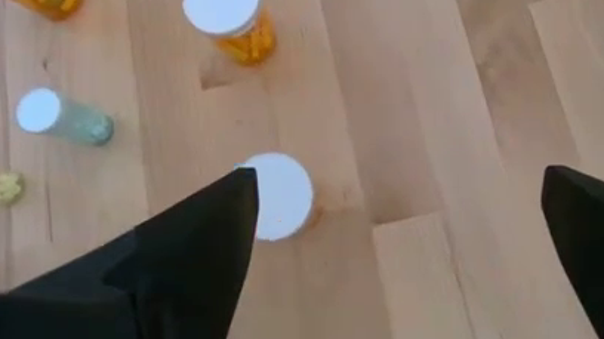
Does reaching the bottle mean moving the hand left or right?
=> left
Find the distance between the bottle and the camera.
=> ~9.8 inches
To point directly at the bottle, which way does the arm need to shift in the wrist camera view, upward or downward?
=> down
